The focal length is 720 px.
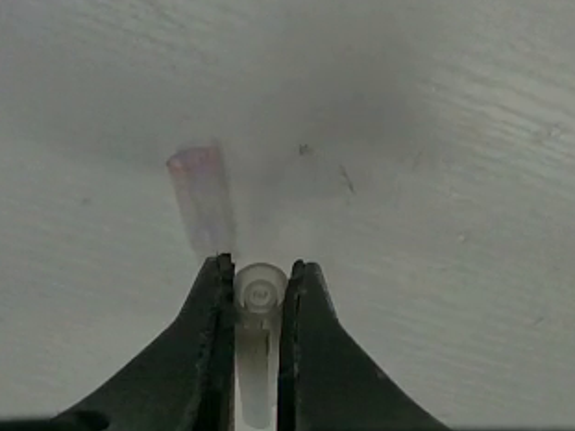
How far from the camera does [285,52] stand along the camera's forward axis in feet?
0.50

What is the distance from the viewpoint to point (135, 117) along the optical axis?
163mm

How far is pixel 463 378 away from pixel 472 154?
6.8 centimetres

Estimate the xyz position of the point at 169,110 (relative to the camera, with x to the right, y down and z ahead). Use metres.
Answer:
(-0.026, -0.024, 0.162)

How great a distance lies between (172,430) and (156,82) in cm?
10.1

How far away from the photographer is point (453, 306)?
18.3 centimetres

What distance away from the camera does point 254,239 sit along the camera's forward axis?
0.18m

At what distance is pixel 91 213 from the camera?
0.585 feet

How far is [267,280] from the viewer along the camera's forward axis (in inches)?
5.16

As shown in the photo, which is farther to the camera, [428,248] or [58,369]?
[58,369]

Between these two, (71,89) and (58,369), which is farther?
(58,369)

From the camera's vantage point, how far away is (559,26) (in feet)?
0.47

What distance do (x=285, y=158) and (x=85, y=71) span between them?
0.05 metres

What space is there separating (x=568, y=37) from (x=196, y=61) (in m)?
0.08

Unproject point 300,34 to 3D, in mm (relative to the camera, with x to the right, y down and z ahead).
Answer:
(3, -38, 149)

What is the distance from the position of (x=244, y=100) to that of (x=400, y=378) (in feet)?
0.29

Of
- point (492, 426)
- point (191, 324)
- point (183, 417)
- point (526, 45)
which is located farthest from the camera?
point (492, 426)

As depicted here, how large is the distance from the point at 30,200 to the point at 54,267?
20mm

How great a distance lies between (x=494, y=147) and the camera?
0.520 feet

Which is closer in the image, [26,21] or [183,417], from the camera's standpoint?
[183,417]

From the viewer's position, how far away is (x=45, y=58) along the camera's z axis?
0.518 feet

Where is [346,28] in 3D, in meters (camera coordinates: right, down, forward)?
(0.012, -0.039, 0.148)

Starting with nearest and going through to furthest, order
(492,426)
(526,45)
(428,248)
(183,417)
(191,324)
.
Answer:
(183,417), (191,324), (526,45), (428,248), (492,426)
